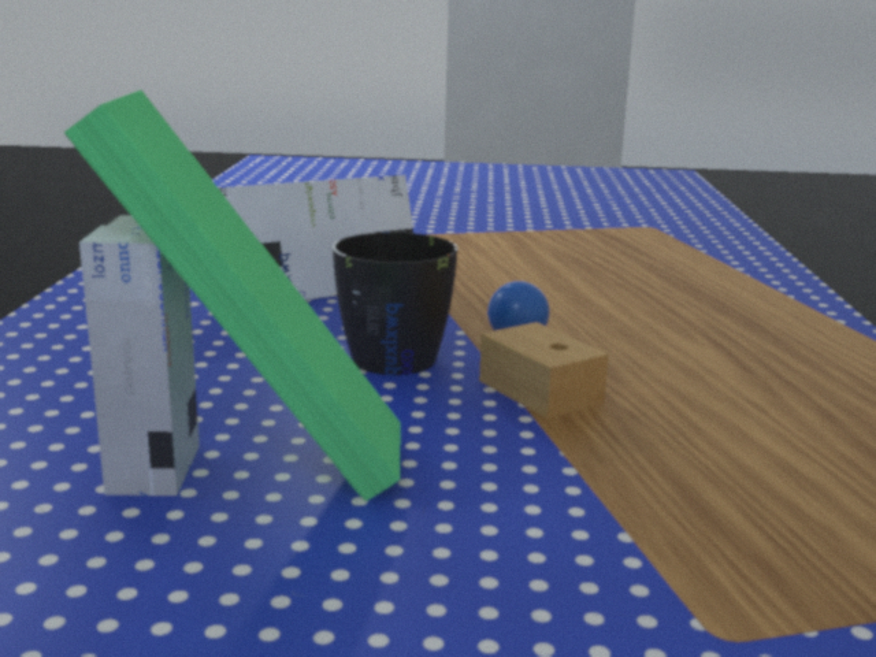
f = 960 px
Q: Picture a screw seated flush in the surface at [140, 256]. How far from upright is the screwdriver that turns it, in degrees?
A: 90
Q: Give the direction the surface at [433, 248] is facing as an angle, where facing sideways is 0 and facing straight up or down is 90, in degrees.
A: 2
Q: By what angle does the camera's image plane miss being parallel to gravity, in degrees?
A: 19
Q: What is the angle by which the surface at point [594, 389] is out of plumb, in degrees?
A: 0
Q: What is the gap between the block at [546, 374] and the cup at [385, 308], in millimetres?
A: 29
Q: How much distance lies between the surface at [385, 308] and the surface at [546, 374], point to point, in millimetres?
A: 108
